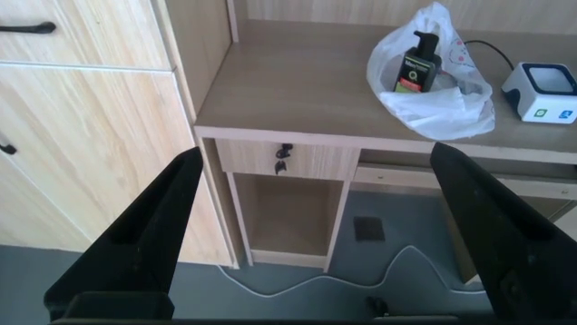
Q1. Has pixel (303, 139) got more than 0.3 m of space between it and the camera? (Y/N)
A1. Y

Q2. Which is farther from the spot the photo was taken from, the bag at (433, 113) or pixel (255, 83)?
A2. The farther one is pixel (255, 83).

Q3. How much distance separates the camera from pixel (28, 161)? Measure in m.
A3. Close to 0.637 m.

Q4. Report the depth value at pixel (228, 277). Measure in m.
A4. About 0.999 m from the camera.

Q5. Tell me by how much pixel (30, 300) is farther from the camera than pixel (495, 41). Measure in m.
A5. Depth difference is 0.171 m.

Q6. how about pixel (487, 46), is it farther than 2 m from the camera
(Y/N)
A6. N

Q7. How much distance lies between the bag at (433, 113) and pixel (255, 83), point to point? Measure in m.
A7. It's about 0.343 m.

